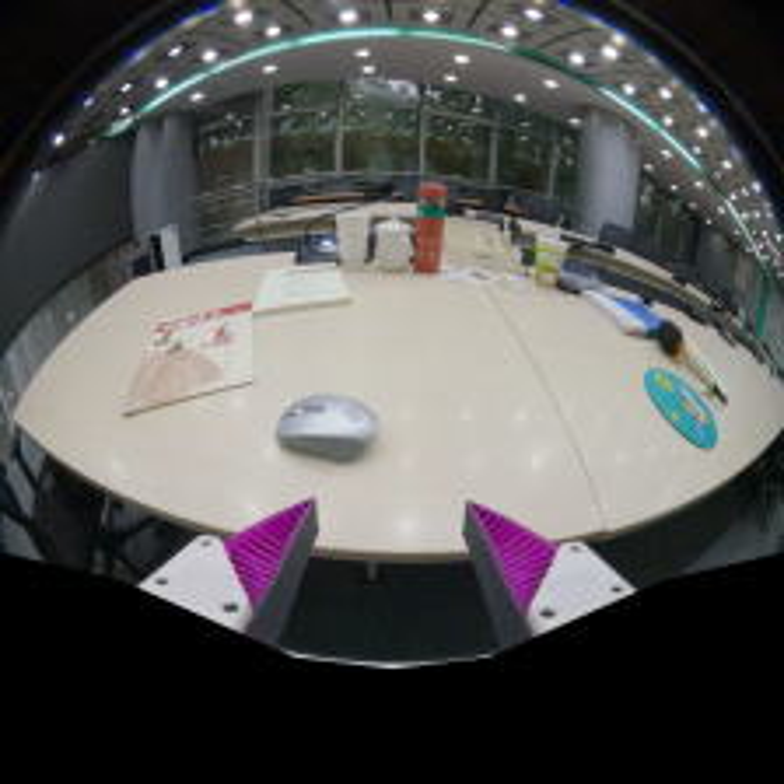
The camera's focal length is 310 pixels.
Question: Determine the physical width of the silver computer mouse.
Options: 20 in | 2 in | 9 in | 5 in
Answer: 2 in

